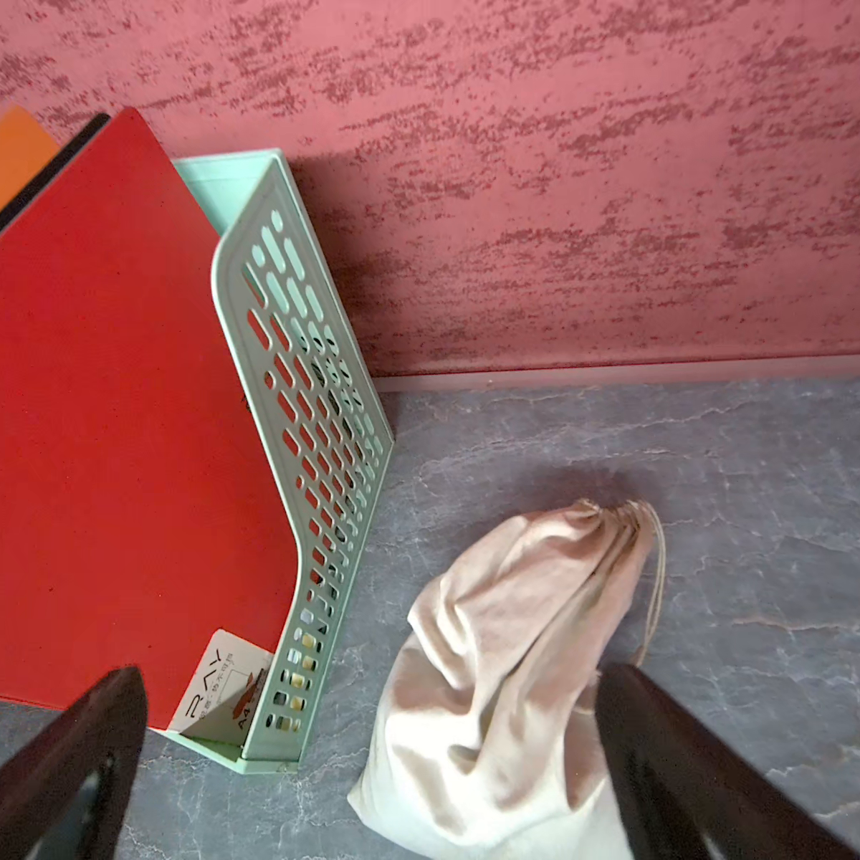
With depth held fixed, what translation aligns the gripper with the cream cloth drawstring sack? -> Right 5.2 centimetres, down 13.9 centimetres.
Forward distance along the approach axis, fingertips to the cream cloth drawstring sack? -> ~6.3 centimetres.
